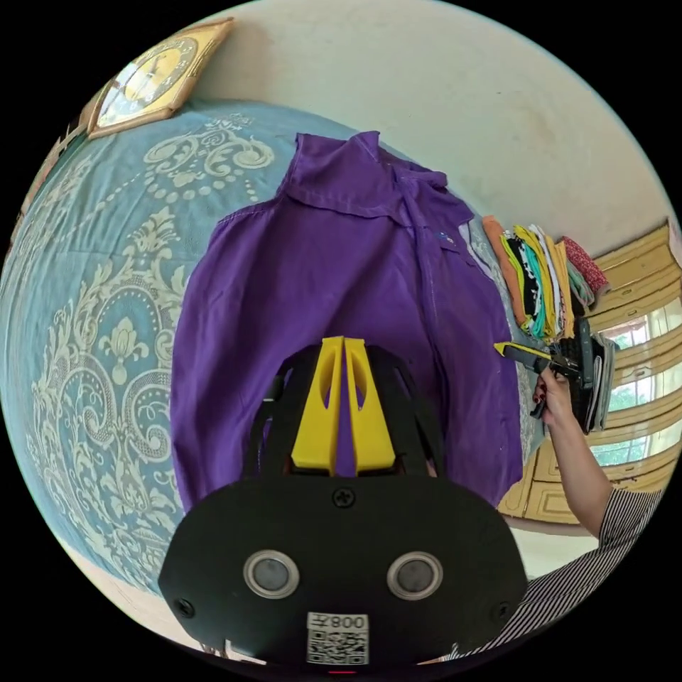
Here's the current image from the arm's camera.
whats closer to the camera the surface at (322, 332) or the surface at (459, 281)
The surface at (322, 332)

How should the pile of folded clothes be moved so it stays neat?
Support it from underneath, keeping it level.

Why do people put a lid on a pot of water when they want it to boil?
A lid traps heat and steam, so the water boils sooner.

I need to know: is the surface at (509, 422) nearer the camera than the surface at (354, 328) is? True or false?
False

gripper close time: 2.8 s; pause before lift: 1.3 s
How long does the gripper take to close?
The gripper takes 2.8 s to close.

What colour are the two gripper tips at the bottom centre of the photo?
The gripper tips are yellow.

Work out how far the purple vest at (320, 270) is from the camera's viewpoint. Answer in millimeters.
~185 millimeters

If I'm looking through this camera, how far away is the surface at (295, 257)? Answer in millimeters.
~177 millimeters

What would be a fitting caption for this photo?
A garment lies spread out on a patterned bed cover, ready to be folded with hand-held grippers.

